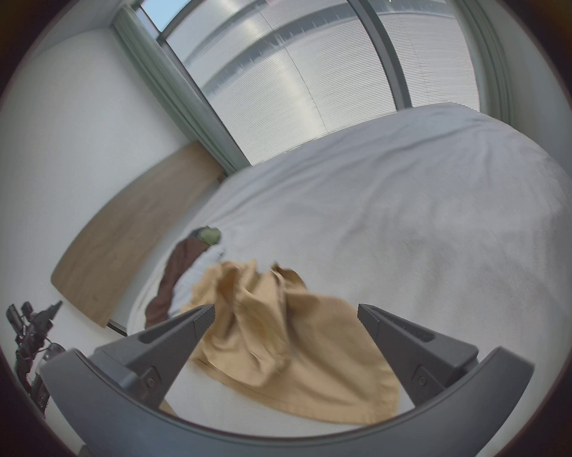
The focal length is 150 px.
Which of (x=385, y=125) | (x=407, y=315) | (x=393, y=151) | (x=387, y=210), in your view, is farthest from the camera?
(x=385, y=125)

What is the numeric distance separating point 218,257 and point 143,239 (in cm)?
66.7

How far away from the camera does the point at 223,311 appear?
24.6cm

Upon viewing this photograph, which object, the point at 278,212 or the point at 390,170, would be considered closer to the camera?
the point at 390,170

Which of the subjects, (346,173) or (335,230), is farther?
(346,173)

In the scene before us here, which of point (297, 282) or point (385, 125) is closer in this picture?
point (297, 282)

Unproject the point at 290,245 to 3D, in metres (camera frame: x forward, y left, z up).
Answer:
(0.365, -0.012, -0.040)

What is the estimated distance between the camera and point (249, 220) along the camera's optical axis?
556mm

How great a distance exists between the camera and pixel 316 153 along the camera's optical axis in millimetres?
716

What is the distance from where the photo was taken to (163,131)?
0.948m

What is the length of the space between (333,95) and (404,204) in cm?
109.0

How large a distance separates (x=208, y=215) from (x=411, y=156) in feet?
3.194

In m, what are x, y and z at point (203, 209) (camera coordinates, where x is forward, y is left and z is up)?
(1.013, 0.577, 0.136)

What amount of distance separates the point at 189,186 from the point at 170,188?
15.1cm

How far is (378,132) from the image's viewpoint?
1.901ft

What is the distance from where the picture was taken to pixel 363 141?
0.568 m

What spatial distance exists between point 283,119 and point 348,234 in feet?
3.816

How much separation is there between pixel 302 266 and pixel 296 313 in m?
0.108

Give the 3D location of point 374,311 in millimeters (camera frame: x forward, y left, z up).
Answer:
(76, -51, -48)

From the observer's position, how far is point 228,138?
3.813ft

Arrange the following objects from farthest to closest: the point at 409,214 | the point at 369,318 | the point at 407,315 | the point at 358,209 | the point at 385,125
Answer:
the point at 385,125
the point at 358,209
the point at 409,214
the point at 407,315
the point at 369,318

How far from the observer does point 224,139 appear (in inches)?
45.17

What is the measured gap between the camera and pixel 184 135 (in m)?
1.136
